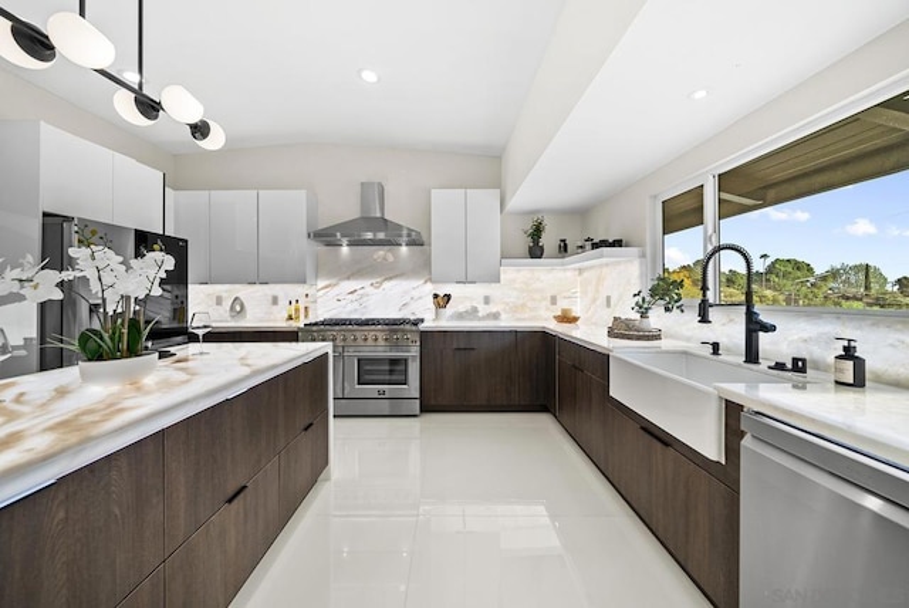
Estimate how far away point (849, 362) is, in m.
1.38
